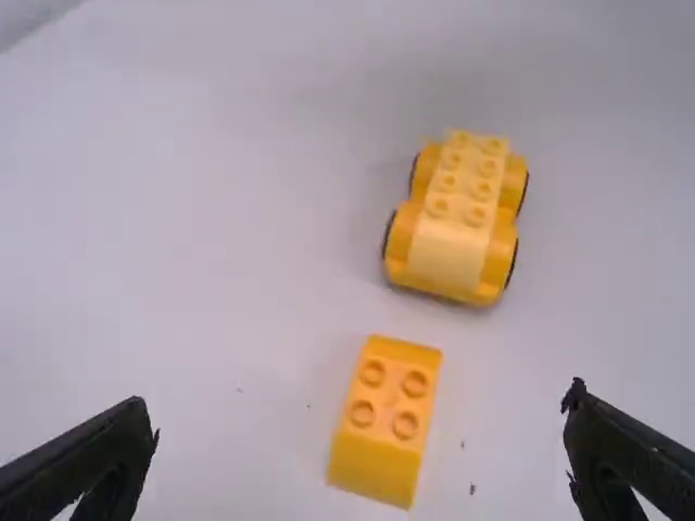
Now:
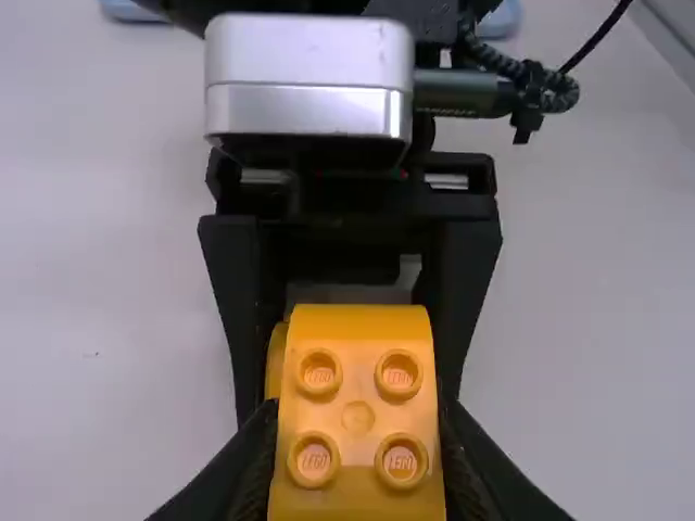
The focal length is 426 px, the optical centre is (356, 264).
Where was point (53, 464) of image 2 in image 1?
[284, 203]
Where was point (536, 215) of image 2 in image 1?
[649, 122]
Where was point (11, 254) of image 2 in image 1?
[254, 96]
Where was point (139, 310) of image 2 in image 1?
[334, 137]
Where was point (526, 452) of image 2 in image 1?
[594, 257]
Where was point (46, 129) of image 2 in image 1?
[272, 26]
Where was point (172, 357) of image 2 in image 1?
[355, 165]
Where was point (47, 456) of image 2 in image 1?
[280, 199]
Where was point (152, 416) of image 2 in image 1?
[341, 192]
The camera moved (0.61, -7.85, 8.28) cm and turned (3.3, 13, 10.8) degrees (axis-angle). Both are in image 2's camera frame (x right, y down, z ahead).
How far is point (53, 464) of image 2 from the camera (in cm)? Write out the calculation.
In image 1: (284, 203)
Lens distortion: small
Without the rotation = (284, 203) rotated by (-3.3, -13, -10.8) degrees = (171, 249)
Disparity in y = 249 - 464 = -215 px
Pixels from centre = 249 - 264 = -15 px
Depth = (focal length * move down - pixels from centre * move ahead) / disparity = (426 * (-7.85) - (-15) * 8.28) / (-215) = (-3344.1 - (-124.2)) / (-215) = -3219.9 / (-215) = 15.0 cm
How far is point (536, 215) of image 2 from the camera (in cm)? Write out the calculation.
In image 1: (649, 122)
Lens distortion: small
Without the rotation = (649, 122) rotated by (-3.3, -13, -10.8) degrees = (496, 125)
Disparity in y = 125 - 215 = -90 px
Pixels from centre = 125 - 264 = -139 px
Depth = (focal length * move down - pixels from centre * move ahead) / disparity = (426 * (-7.85) - (-139) * 8.28) / (-90) = (-3344.1 - (-1150.92)) / (-90) = -2193.18 / (-90) = 24.4 cm
